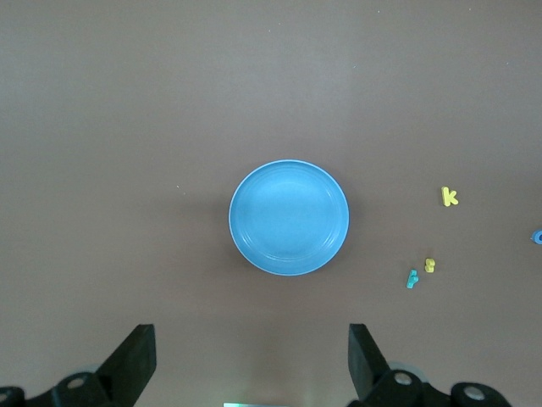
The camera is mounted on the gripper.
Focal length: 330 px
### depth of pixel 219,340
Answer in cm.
approx. 62.4 centimetres

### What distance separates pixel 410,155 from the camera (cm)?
approx. 53.5 centimetres

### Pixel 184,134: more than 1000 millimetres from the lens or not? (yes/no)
no

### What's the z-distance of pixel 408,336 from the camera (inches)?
approx. 24.0 inches

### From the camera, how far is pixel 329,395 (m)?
approx. 0.646 metres

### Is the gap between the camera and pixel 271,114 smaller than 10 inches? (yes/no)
no

